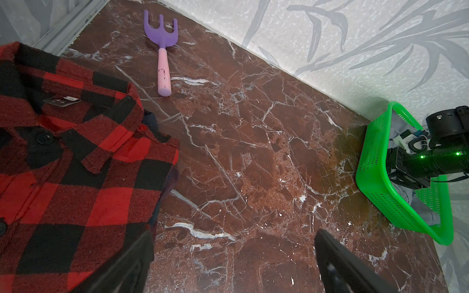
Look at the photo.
Prompt: If someone accidentally deleted half the image and the pink handle survived, which half went, left or right?
Response: right

Prompt: Which image half, left or right, should the arm drop a lid in so it is on the other side from the part of the red-and-black plaid shirt near x=85, y=163?
Response: right

Prompt: If the camera panned left, would the pink handle's distance from the centre of the view grow?
Response: no

